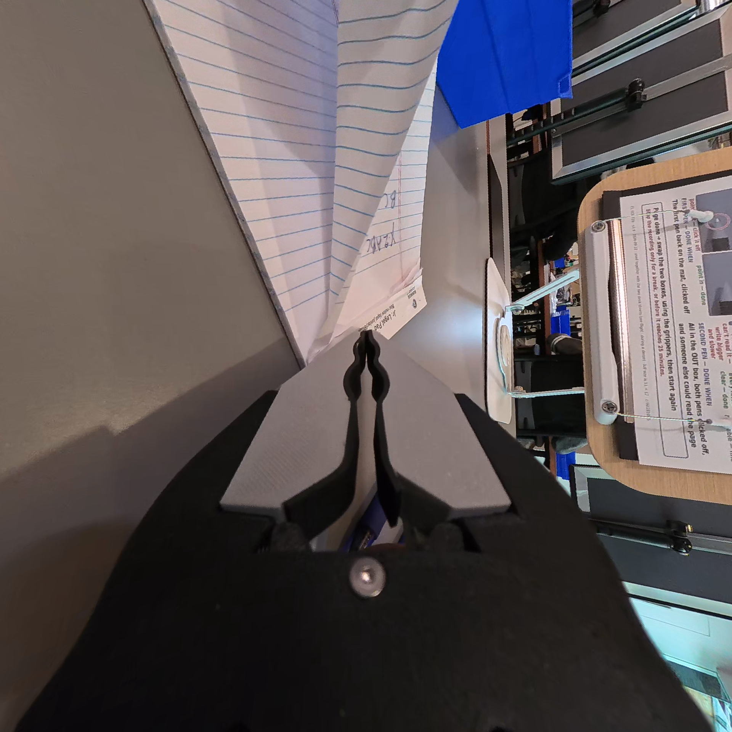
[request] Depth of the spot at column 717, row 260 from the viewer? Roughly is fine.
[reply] 29 cm
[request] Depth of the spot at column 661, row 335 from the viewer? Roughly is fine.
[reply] 30 cm
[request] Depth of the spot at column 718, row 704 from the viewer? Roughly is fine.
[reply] 408 cm
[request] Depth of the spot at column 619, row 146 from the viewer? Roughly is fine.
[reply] 66 cm
